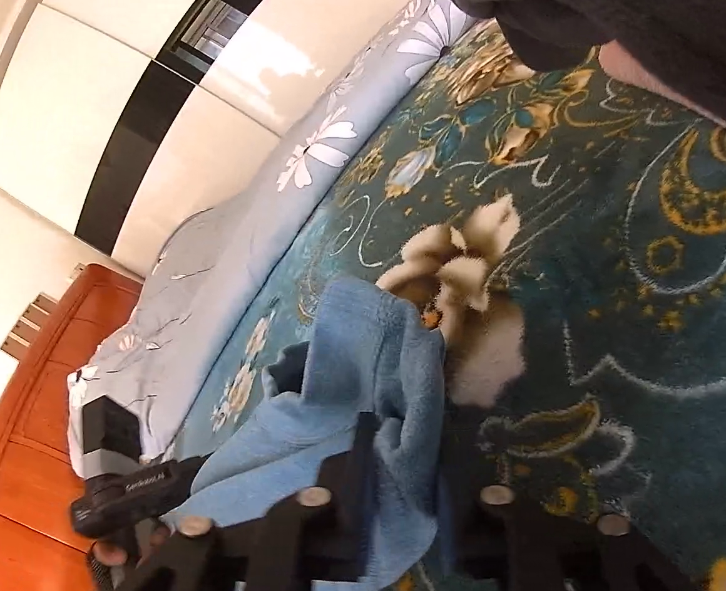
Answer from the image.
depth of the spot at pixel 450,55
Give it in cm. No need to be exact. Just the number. 51
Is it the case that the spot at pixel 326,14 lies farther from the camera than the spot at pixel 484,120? yes
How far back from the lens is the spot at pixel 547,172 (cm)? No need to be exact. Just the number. 22
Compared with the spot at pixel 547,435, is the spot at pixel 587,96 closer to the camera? no
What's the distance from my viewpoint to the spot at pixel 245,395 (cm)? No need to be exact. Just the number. 51
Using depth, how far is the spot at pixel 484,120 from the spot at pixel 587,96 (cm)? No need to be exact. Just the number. 11
